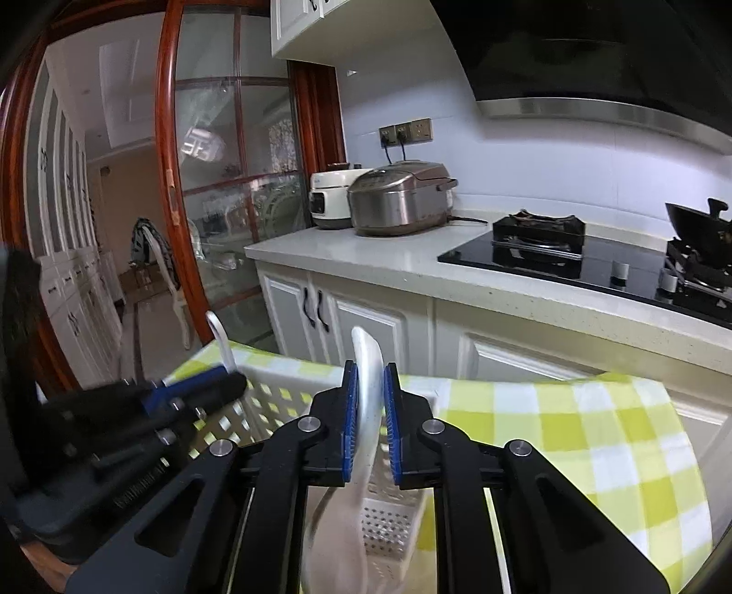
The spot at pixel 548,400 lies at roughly 28.3 centimeters from the camera.
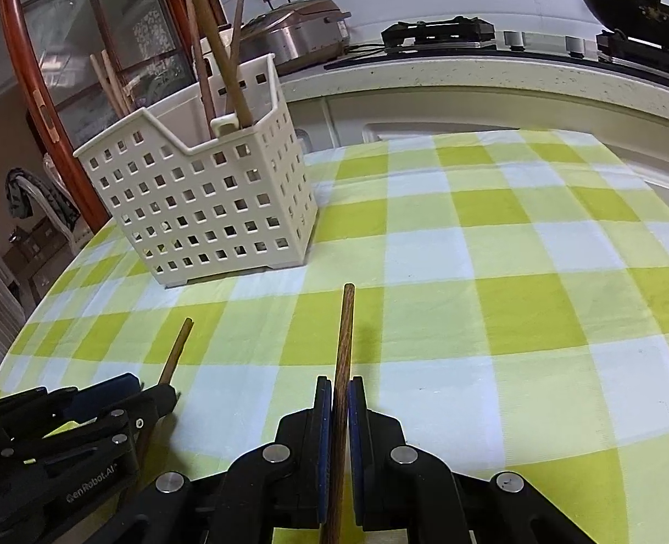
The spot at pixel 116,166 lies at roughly 19.8 centimeters from the camera.
